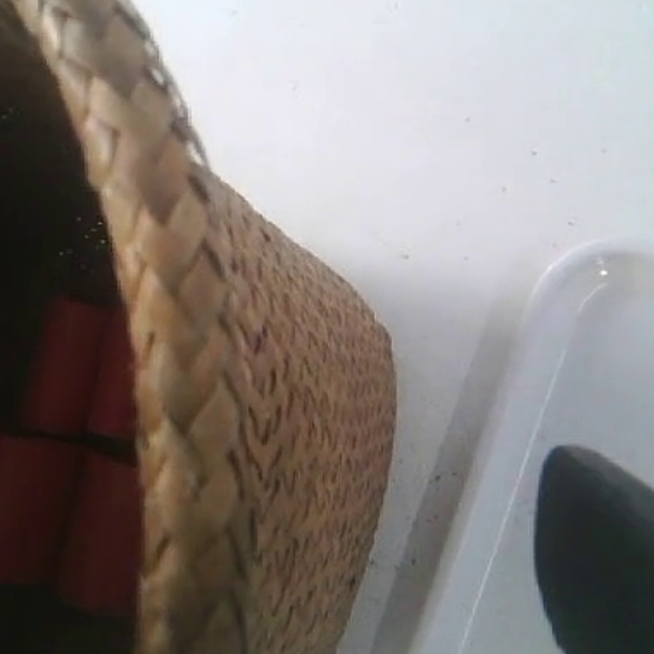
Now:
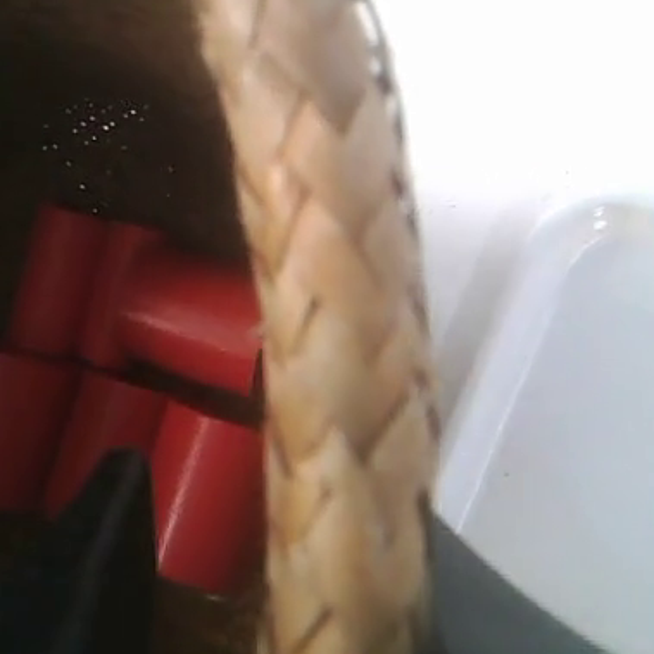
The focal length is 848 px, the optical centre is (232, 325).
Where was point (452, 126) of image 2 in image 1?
[460, 187]
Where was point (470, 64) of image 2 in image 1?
[473, 130]
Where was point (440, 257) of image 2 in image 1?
[454, 309]
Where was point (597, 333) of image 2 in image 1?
[606, 376]
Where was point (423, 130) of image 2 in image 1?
[433, 191]
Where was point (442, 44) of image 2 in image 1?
[447, 112]
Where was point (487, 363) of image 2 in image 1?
[503, 407]
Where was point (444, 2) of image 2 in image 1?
[447, 74]
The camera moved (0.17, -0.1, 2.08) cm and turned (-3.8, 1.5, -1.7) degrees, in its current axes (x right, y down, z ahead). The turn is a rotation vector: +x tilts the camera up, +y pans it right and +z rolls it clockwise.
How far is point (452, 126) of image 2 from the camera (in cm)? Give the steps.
Match in image 1: (460, 187)
Lens distortion: small
Without the rotation = (460, 187) rotated by (3.8, -1.5, 1.7) degrees = (444, 136)
Shift in y = 136 - 126 = 10 px
Pixels from centre = 136 - 325 = -189 px
Depth = (focal length × move down - pixels from centre × move ahead) / shift = (848 × (-0.1) - (-189) × 2.08) / 10 = (-84.8 - (-393.12)) / 10 = 308.32 / 10 = 30.8 cm
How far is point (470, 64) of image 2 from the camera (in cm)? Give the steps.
Match in image 1: (473, 130)
Lens distortion: small
Without the rotation = (473, 130) rotated by (3.8, -1.5, 1.7) degrees = (460, 78)
Shift in y = 78 - 64 = 14 px
Pixels from centre = 78 - 325 = -247 px
Depth = (focal length × move down - pixels from centre × move ahead) / shift = (848 × (-0.1) - (-247) × 2.08) / 14 = (-84.8 - (-513.76)) / 14 = 428.96 / 14 = 30.6 cm
